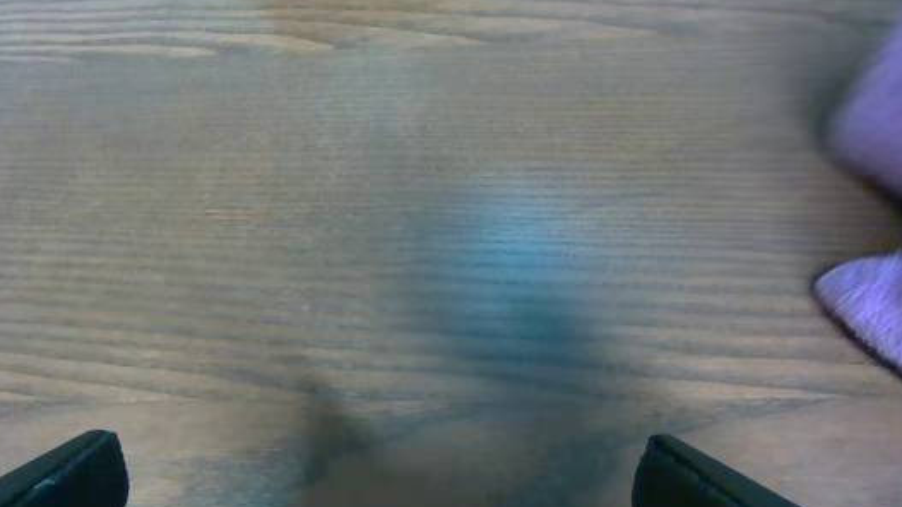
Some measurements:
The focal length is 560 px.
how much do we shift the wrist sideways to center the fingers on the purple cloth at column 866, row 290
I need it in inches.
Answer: For the purple cloth at column 866, row 290: 6.7 inches right.
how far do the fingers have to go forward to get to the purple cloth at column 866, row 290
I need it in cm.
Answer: Roughly 9.7 centimeters ahead of the tips.
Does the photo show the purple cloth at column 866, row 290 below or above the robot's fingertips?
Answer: The purple cloth at column 866, row 290 appears above the robot's fingertips in the photo.
